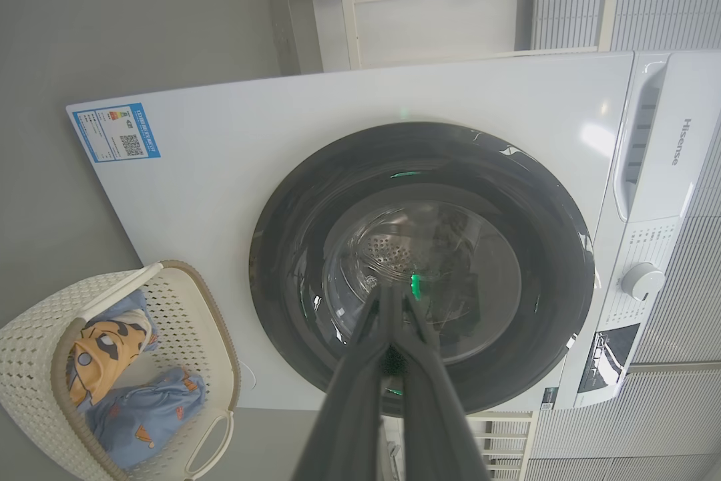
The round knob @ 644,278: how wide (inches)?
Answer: 2.0 inches
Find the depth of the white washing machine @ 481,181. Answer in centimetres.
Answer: 39.8 centimetres
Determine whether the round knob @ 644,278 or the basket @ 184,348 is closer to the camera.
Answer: The round knob
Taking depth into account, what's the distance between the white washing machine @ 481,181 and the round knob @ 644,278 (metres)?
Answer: 0.285 metres
